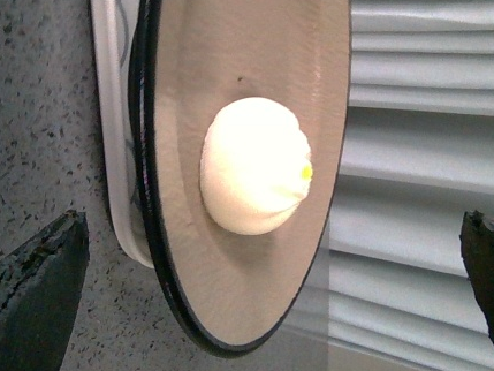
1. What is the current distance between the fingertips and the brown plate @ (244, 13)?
140mm, roughly.
